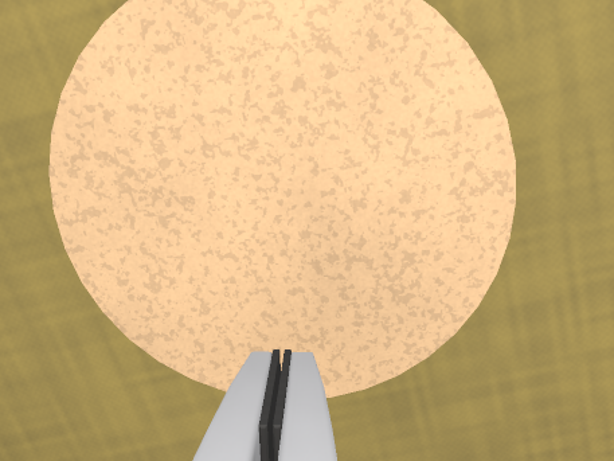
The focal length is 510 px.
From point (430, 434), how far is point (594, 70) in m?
0.087

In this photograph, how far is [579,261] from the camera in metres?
0.103

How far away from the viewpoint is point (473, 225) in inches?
3.85

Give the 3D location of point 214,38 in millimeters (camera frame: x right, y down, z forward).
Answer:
(-16, -34, 90)

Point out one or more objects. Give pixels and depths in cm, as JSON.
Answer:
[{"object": "coaster", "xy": [282, 170], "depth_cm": 9.7}]

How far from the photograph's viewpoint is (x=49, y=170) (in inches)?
4.14

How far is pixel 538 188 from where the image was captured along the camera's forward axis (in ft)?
0.323

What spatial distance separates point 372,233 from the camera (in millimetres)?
100

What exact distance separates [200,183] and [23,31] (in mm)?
42

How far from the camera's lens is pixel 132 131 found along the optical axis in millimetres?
97

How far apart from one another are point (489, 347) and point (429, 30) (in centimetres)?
6.9

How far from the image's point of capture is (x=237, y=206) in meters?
0.100

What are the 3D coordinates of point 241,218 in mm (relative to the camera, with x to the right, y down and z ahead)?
(-13, -2, 101)

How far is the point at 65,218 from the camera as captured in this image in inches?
4.10
